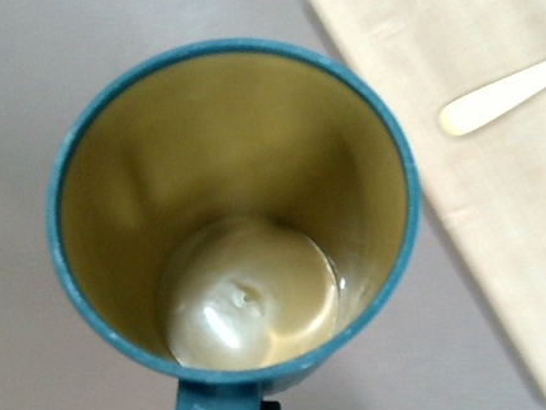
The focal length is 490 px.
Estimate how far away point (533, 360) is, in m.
0.320
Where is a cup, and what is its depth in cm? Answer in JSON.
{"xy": [233, 209], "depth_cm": 18.9}
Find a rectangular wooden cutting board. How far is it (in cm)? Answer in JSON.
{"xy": [544, 199], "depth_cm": 31.8}
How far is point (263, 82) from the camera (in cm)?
12.5
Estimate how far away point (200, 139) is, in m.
0.148
